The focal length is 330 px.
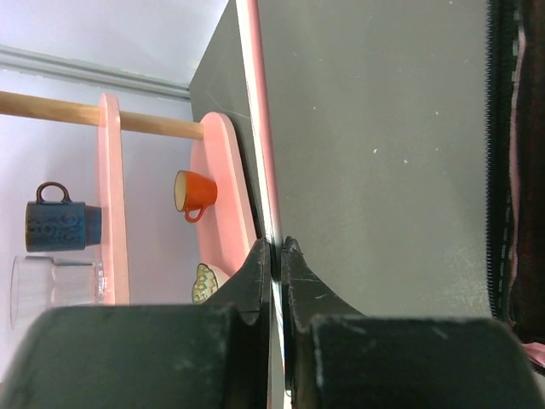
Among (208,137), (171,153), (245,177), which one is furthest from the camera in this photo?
(171,153)

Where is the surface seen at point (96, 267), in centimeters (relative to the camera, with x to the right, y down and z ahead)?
(-23.1, 8.1, 42.3)

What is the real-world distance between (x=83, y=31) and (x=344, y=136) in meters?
0.585

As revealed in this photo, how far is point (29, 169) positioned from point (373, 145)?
59.1cm

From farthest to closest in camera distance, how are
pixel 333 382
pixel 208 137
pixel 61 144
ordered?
pixel 61 144, pixel 208 137, pixel 333 382

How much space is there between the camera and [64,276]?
0.393 m

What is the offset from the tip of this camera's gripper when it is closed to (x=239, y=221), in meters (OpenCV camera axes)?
(-0.053, 0.003, 0.319)

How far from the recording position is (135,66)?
72.1 cm

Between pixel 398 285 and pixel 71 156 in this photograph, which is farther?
pixel 71 156

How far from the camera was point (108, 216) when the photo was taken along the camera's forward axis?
38.6 cm

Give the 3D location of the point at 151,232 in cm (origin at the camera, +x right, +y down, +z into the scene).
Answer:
(-24.3, 5.2, 64.0)

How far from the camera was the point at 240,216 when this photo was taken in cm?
46.7

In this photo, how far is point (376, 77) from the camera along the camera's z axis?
11.93 inches

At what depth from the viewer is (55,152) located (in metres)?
0.612

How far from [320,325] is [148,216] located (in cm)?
66.7

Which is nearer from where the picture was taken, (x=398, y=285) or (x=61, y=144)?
(x=398, y=285)

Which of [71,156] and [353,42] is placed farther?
[71,156]

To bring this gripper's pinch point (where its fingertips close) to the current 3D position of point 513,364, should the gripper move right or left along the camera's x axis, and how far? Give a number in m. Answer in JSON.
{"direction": "right", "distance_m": 0.021}

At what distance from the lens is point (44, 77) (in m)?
0.656

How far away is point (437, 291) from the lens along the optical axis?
9.86 inches

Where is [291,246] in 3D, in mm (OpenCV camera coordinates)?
(6, 16, 132)

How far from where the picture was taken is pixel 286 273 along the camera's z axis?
102 mm

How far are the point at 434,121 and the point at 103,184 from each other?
392 millimetres

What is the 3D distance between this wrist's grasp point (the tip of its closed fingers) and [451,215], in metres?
0.158

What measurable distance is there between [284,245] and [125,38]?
0.698 m

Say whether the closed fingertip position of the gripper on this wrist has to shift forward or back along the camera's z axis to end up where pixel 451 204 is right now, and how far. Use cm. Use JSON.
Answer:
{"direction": "forward", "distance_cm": 9.3}

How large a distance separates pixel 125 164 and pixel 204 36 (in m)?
0.310
